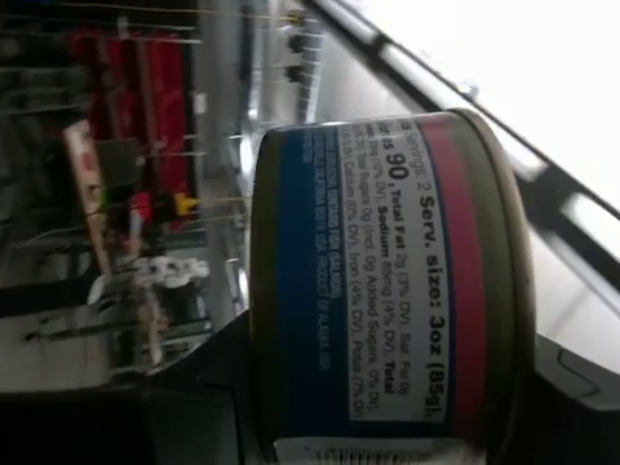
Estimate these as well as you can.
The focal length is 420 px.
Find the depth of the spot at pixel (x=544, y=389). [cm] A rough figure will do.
6 centimeters

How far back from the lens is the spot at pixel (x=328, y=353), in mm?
69 millimeters

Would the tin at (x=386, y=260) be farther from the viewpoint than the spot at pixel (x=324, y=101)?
no

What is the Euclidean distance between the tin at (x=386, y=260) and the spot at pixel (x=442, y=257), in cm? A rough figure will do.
1 centimeter

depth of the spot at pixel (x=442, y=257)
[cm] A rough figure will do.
7 centimeters

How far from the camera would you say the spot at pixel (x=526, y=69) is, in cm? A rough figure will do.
220 centimeters

